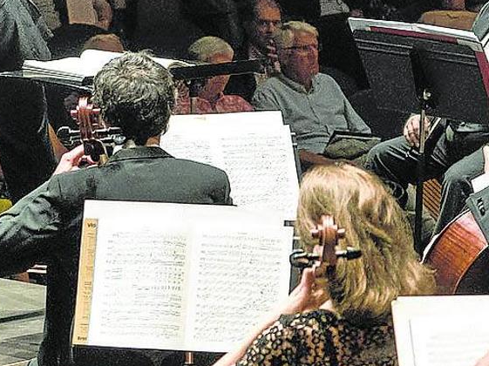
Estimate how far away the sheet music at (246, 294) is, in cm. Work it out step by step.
Edges: (228, 228), (228, 352)
Real size: about 29.1 cm
Apparent size = 352 - 228 = 124 px
Focal length: about 2800 px
Distance from the camera = focal length * real size / apparent size = 2800 * 29.1 / 124 = 657.1 cm
